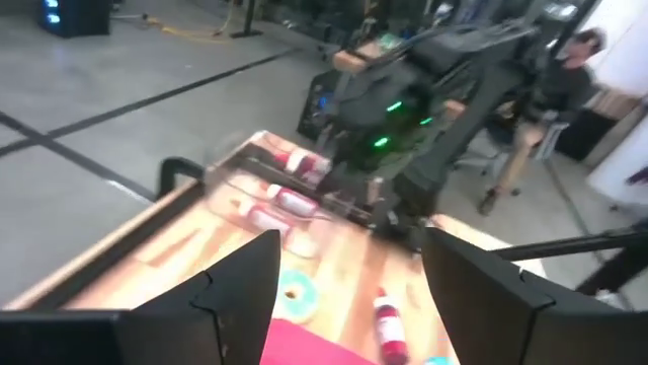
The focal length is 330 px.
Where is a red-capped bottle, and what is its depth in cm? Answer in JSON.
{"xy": [390, 330], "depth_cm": 46.6}
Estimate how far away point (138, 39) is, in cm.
335.6
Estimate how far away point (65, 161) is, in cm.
172.8
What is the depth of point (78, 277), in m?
0.405
